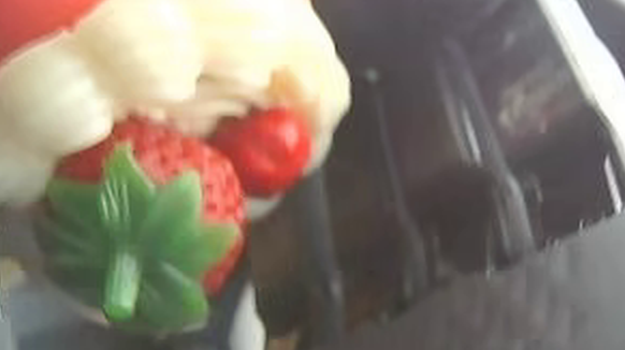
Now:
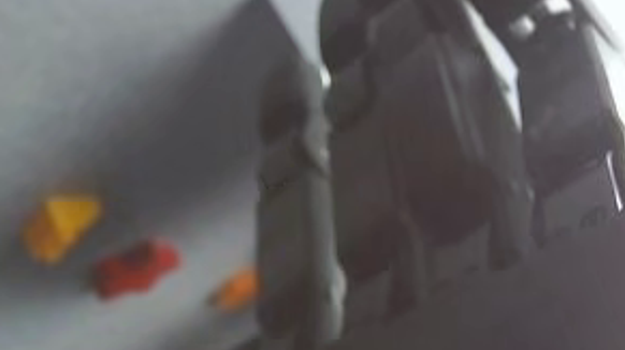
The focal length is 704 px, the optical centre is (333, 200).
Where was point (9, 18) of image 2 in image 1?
out of view
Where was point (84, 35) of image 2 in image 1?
out of view
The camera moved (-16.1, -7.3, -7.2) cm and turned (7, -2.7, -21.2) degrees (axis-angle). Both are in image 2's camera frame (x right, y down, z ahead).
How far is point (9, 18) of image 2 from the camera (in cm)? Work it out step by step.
Same point in image 1: out of view, so can't triangulate
Depth ≈ 25.6 cm
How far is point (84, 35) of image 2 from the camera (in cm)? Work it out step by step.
Same point in image 1: out of view, so can't triangulate
Depth ≈ 28.2 cm
